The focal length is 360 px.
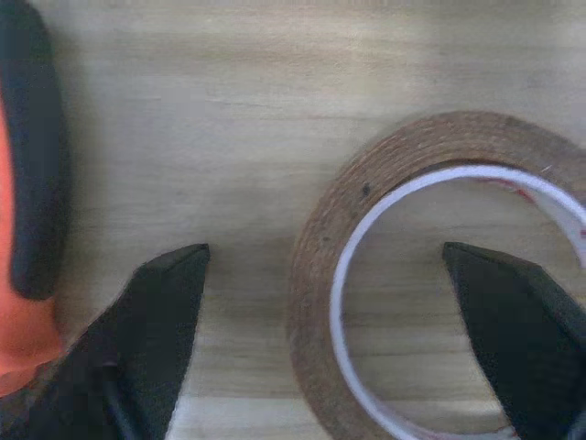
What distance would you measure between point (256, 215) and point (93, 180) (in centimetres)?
4.8

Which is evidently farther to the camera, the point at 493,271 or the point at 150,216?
the point at 150,216

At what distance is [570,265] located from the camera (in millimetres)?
106

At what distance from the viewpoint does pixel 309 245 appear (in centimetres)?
10.1

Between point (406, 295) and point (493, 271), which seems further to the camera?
point (406, 295)

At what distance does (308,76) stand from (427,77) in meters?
0.035

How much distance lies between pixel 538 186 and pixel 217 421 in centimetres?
11.2

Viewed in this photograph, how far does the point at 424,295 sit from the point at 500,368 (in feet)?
0.095

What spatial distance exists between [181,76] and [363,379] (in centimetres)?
10.1

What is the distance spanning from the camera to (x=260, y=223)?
0.104 m

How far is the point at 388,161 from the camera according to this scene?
0.102 meters

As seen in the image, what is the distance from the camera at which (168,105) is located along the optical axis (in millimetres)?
104

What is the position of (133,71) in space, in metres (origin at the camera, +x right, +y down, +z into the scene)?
(-0.045, -0.043, 0.103)

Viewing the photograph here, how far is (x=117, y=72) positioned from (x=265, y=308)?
0.080m

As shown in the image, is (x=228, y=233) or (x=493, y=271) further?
(x=228, y=233)

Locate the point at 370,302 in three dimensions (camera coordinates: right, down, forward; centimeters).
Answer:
(2.3, 2.4, 10.3)

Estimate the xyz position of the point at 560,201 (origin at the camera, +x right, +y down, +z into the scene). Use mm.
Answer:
(75, -5, 98)

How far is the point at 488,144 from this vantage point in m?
0.102

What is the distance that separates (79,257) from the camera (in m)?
0.102

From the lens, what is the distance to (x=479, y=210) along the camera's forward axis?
4.14 inches

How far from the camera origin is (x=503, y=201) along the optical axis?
10.5 centimetres
